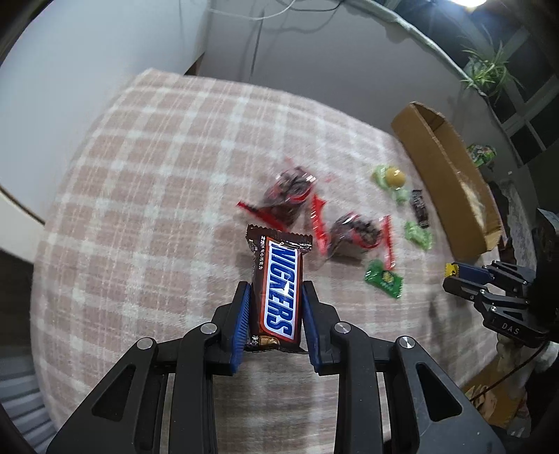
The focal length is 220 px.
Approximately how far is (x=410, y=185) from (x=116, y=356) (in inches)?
14.50

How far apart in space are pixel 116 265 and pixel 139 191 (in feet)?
0.205

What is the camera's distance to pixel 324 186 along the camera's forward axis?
20.2 cm

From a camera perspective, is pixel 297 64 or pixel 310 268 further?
pixel 297 64

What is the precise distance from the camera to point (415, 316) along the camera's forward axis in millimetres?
182

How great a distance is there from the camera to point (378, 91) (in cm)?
53.2

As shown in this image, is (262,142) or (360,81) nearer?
(262,142)

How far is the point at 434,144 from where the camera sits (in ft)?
0.726

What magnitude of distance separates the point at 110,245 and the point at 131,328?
0.209 feet

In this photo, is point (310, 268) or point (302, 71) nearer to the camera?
point (310, 268)

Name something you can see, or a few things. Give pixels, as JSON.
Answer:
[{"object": "plant", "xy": [485, 70]}]

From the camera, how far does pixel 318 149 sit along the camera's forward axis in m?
0.216

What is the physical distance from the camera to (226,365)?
0.063m

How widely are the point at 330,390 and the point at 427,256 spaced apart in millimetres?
193

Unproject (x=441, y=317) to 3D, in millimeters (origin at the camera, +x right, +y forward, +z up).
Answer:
(207, 193, -107)

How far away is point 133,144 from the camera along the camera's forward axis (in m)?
0.158

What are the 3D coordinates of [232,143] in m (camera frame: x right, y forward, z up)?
(-0.041, 0.188, 0.083)

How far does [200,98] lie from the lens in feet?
0.649
